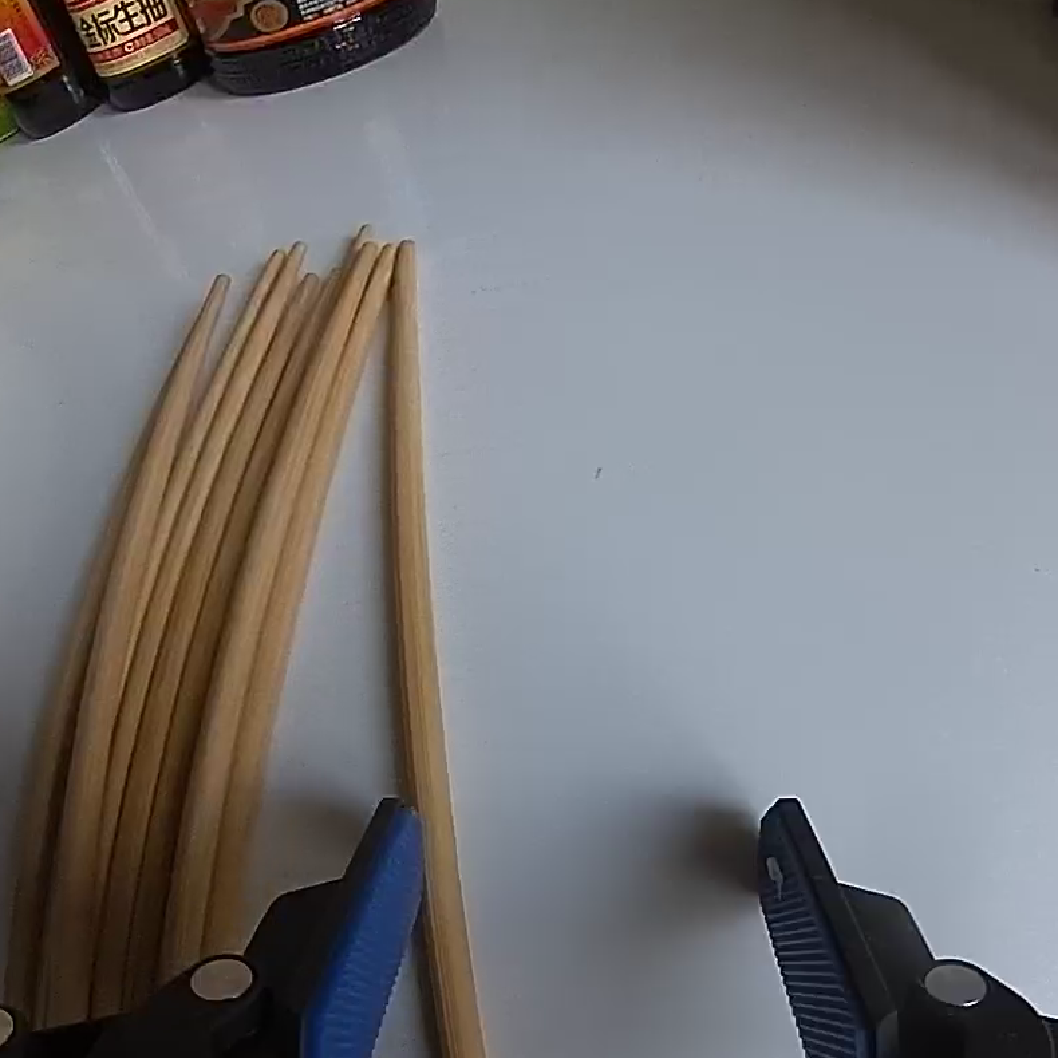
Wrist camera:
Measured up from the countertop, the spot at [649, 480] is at 0 in.
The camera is 5 in above the countertop.
